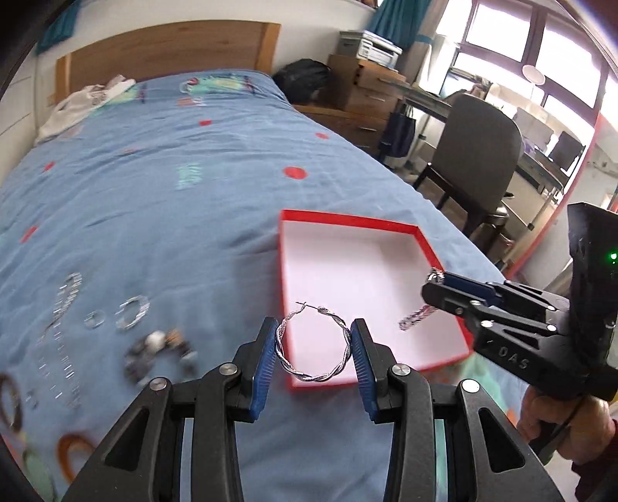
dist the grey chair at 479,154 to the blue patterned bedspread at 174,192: 106 cm
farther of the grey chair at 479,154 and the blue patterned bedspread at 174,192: the grey chair
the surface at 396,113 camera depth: 131 cm
